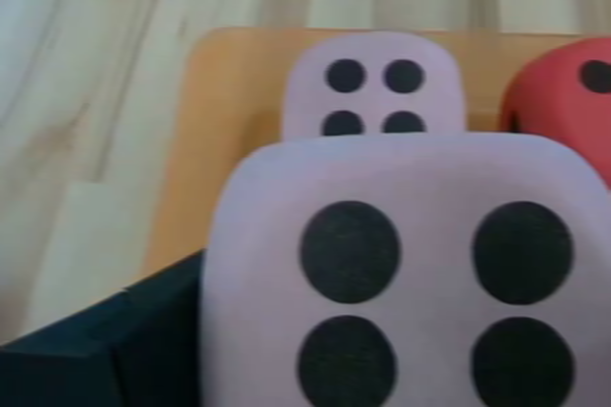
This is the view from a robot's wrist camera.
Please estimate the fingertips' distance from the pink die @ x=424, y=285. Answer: The gap is 0.036 meters.
